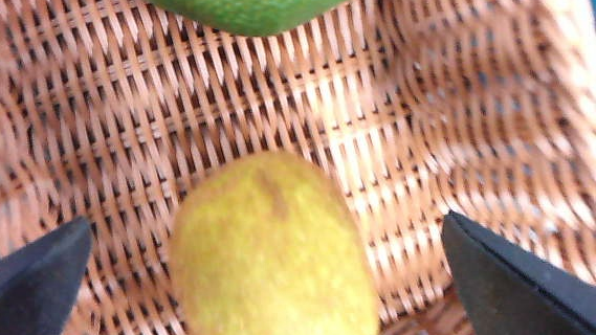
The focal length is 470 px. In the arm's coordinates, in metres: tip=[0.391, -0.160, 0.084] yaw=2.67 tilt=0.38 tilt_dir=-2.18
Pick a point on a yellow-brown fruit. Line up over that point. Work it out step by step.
Yellow-brown fruit: at (271, 263)
Spot straight below the gripper: (271, 223)
Gap right in the picture: about 0.000 m
Gap up in the picture: about -0.010 m
Picture right, in the arm's axes = (cos(yaw), sin(yaw)) = (cos(2.67), sin(2.67)) = (-0.891, 0.454)
Picture up, in the arm's axes = (-sin(yaw), cos(yaw)) = (-0.454, -0.891)
Move = gap right * picture right + gap up * picture up = 0.000 * (-0.891, 0.454) + (-0.010) * (-0.454, -0.891) = (0.005, 0.009) m
New position = tip + move = (0.391, -0.160) + (0.005, 0.009) = (0.396, -0.151) m
Distance to move = sqrt(0.005^2 + 0.009^2) = 0.010 m
Lined up already (within 0.02 m)? 0.010 < 0.02, so yes
